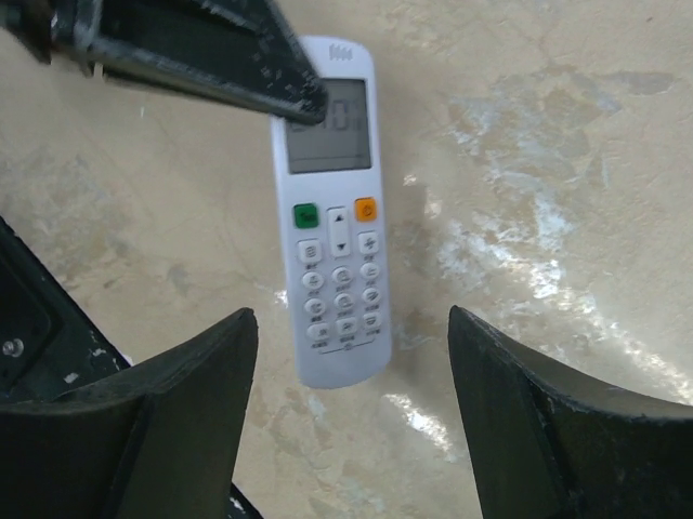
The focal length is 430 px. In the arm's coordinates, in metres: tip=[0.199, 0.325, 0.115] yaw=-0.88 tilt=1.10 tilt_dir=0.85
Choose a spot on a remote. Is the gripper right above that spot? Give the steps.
Remote: at (328, 177)
Spot straight below the gripper: (379, 324)
Error right in the picture ≈ -0.011 m
Error up in the picture ≈ 0.056 m
Picture right, in the arm's axes = (cos(yaw), sin(yaw)) = (cos(-0.88), sin(-0.88)) = (0.637, -0.771)
Picture up, in the arm's axes = (-sin(yaw), cos(yaw)) = (0.771, 0.637)
Move = error right × picture right + error up × picture up = -0.011 × (0.637, -0.771) + 0.056 × (0.771, 0.637) = (0.036, 0.044) m
Target = tip + move = (0.199, 0.325) + (0.036, 0.044) = (0.235, 0.369) m
Length of the move = √(0.036² + 0.044²) = 0.057 m
Lined up (within 0.02 m)? 0.057 ≥ 0.02, so no
